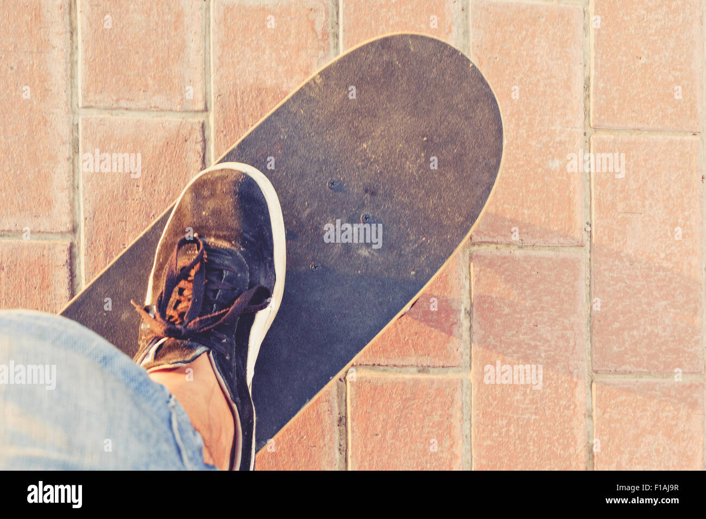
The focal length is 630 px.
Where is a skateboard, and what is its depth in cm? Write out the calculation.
Position in the image: (346, 209)
Opposite edges: (131, 354), (477, 68)
Apparent span = √((477 − 131)² + (354 − 68)²) = 449 px
Actual span ≈ 38.3 cm
Distance from the camera = focal length × actual span / apparent span = 630 × 38.3 / 449 = 53.7 cm
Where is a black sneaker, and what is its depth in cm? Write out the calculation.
Position in the image: (218, 285)
Opposite edges: (226, 162), (232, 467)
Apparent span = √((232 − 226)² + (467 − 162)²) = 305 px
Actual span ≈ 25.6 cm
Distance from the camera = focal length × actual span / apparent span = 630 × 25.6 / 305 = 52.9 cm
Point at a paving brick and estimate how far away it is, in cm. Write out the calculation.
Position in the image: (536, 338)
Opposite edges: (526, 253), (530, 467)
Apparent span = √((530 − 526)² + (467 − 253)²) = 214 px
Actual span ≈ 20.0 cm
Distance from the camera = focal length × actual span / apparent span = 630 × 20.0 / 214 = 58.9 cm
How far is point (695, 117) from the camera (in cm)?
60.7
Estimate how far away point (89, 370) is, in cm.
39.6
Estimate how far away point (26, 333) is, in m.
0.40
